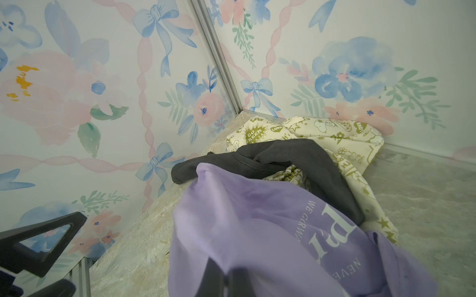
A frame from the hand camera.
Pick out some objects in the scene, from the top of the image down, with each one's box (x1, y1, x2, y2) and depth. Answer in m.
cream patterned cloth: [226, 117, 398, 244]; 0.329 m
dark gray cloth: [171, 139, 364, 224]; 0.337 m

